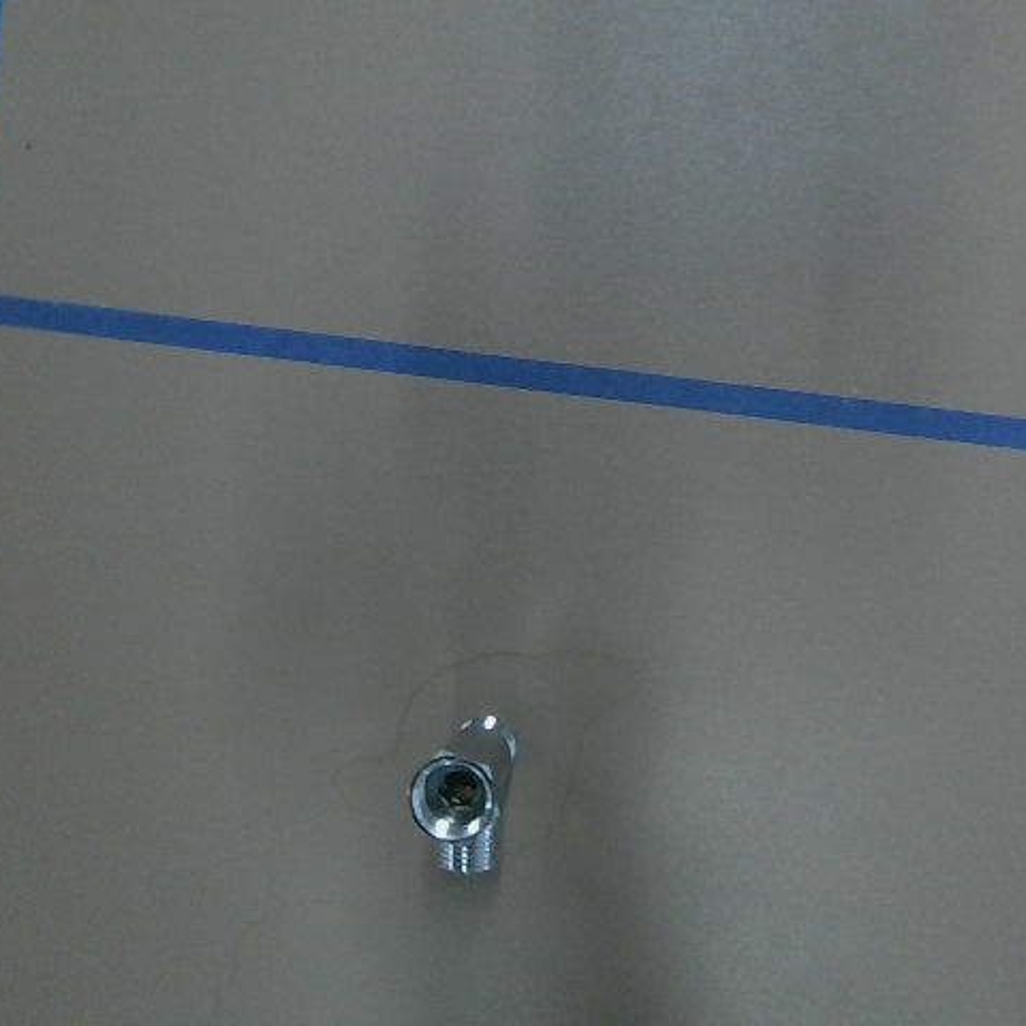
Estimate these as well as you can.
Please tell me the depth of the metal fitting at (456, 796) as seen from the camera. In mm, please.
283 mm
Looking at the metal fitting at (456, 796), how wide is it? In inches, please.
1 in
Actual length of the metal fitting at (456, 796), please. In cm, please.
5 cm
